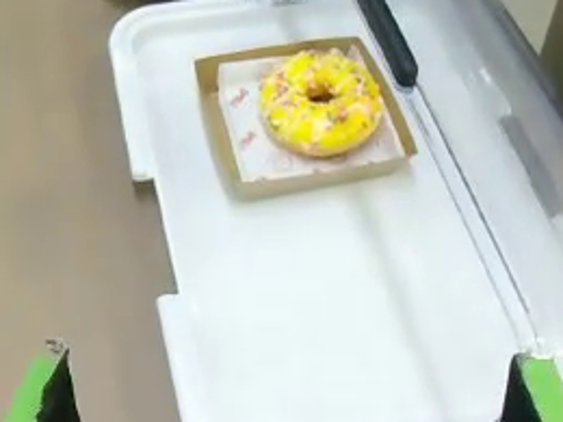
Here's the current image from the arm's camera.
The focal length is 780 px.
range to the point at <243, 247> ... 54.9 cm
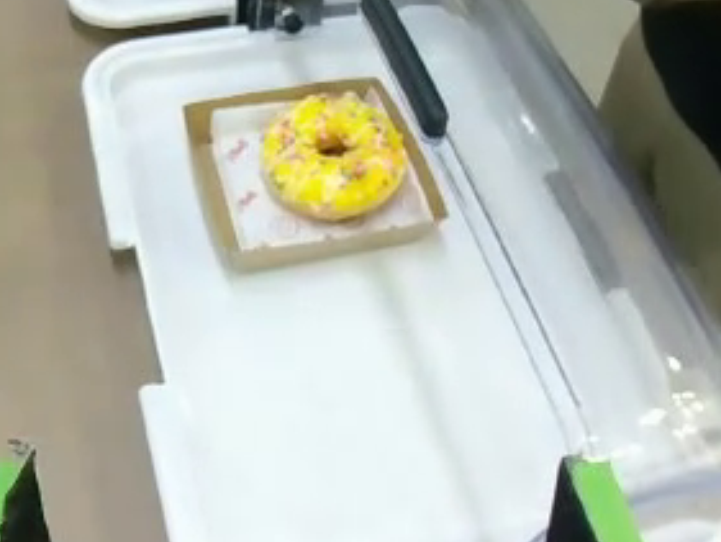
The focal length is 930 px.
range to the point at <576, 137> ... 43.5 cm
